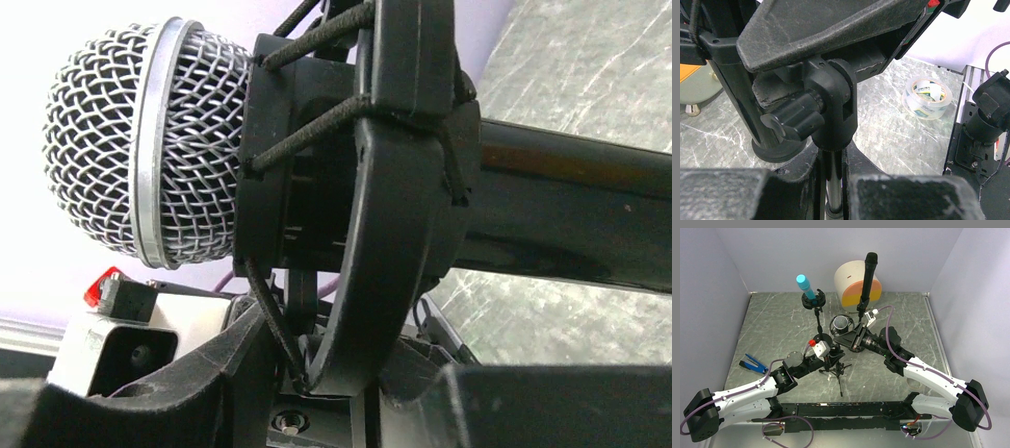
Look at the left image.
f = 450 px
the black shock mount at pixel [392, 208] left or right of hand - right
